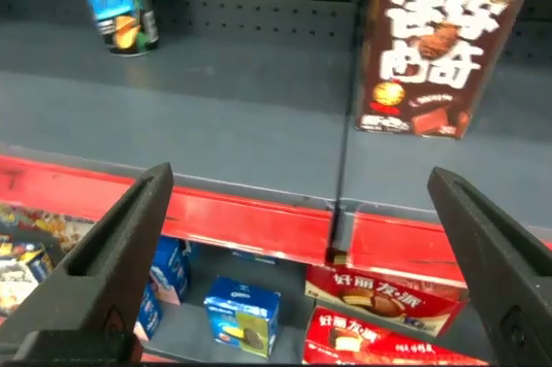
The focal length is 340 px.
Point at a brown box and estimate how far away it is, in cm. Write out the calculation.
Location: (435, 39)
Edges: (363, 59), (491, 69)
Span in pixels = sqrt((491 - 363)^2 + (69 - 59)^2) = 128 px
Actual span: about 10.3 cm
Depth = focal length * actual span / span in pixels = 340 * 10.3 / 128 = 27.4 cm
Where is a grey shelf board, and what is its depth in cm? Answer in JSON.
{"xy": [531, 154], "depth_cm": 29.5}
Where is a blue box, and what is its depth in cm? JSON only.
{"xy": [240, 304], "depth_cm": 48.5}
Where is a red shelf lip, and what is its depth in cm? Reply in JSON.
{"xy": [400, 246], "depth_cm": 24.7}
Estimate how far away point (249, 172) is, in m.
0.27
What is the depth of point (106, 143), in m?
0.29
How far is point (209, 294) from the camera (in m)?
0.50
